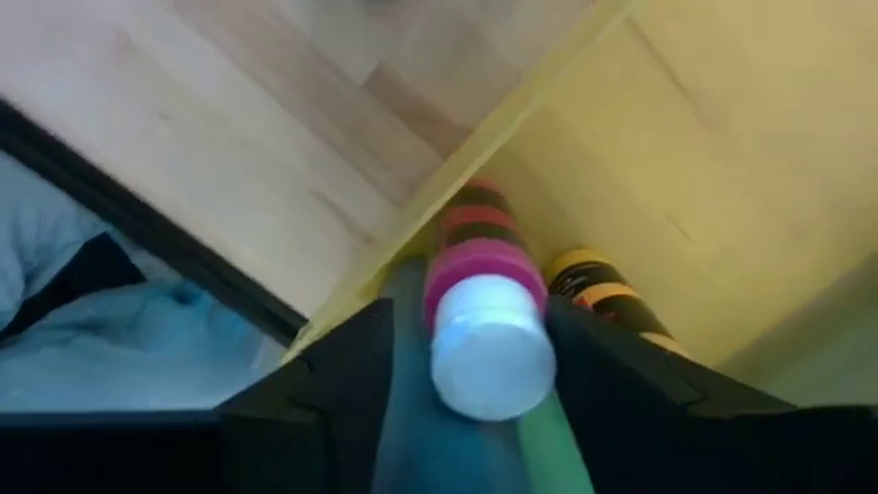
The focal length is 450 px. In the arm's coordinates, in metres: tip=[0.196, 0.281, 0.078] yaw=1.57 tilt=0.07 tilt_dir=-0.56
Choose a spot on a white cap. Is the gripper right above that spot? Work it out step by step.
White cap: at (483, 323)
Spot straight below the gripper: (479, 319)
Gap right in the image ≈ 0.000 m
Gap up in the image ≈ 0.008 m
Image right, in the arm's axes = (cos(yaw), sin(yaw)) = (cos(1.57), sin(1.57)) = (0.001, 1.000)
Image up, in the arm's axes = (-sin(yaw), cos(yaw)) = (-1.000, 0.001)
Move = gap right * image right + gap up * image up = 0.000 * (0.001, 1.000) + 0.008 * (-1.000, 0.001) = (-0.008, 0.000) m
New position = tip + move = (0.196, 0.281) + (-0.008, 0.000) = (0.188, 0.281) m
Distance to move = sqrt((-0.008)^2 + 0.000^2) = 0.008 m
Lined up (within 0.02 m)? 0.008 < 0.02, so yes
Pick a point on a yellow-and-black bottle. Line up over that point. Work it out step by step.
Yellow-and-black bottle: at (604, 294)
Spot straight below the gripper: (479, 319)
Gap right in the image ≈ 0.047 m
Gap up in the image ≈ -0.020 m (as if seen from straight overhead; perspective puts the point's pixel above the landing spot)
Image right, in the arm's axes = (cos(yaw), sin(yaw)) = (cos(1.57), sin(1.57)) = (0.001, 1.000)
Image up, in the arm's axes = (-sin(yaw), cos(yaw)) = (-1.000, 0.001)
Move = gap right * image right + gap up * image up = 0.047 * (0.001, 1.000) + (-0.020) * (-1.000, 0.001) = (0.020, 0.047) m
New position = tip + move = (0.196, 0.281) + (0.020, 0.047) = (0.216, 0.328) m
Distance to move = sqrt(0.020^2 + 0.047^2) = 0.051 m
Already lined up (within 0.02 m)? 0.051 >= 0.02, so no
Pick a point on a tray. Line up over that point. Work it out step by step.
Tray: at (714, 165)
Spot straight below the gripper: (479, 319)
Gap right in the image ≈ 0.099 m
Gap up in the image ≈ 0.017 m
Image right, in the arm's axes = (cos(yaw), sin(yaw)) = (cos(1.57), sin(1.57)) = (0.001, 1.000)
Image up, in the arm's axes = (-sin(yaw), cos(yaw)) = (-1.000, 0.001)
Move = gap right * image right + gap up * image up = 0.099 * (0.001, 1.000) + 0.017 * (-1.000, 0.001) = (-0.017, 0.099) m
New position = tip + move = (0.196, 0.281) + (-0.017, 0.099) = (0.179, 0.380) m
Distance to move = sqrt((-0.017)^2 + 0.099^2) = 0.100 m
Already lined up (within 0.02 m)? 0.100 >= 0.02, so no
